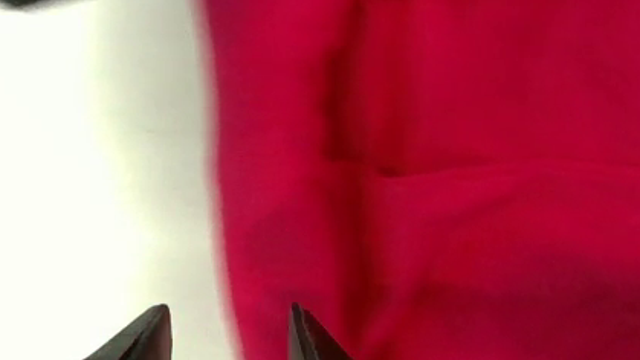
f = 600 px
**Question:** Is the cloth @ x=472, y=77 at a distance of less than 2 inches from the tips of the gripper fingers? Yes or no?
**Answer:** no

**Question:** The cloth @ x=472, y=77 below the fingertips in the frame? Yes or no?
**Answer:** no

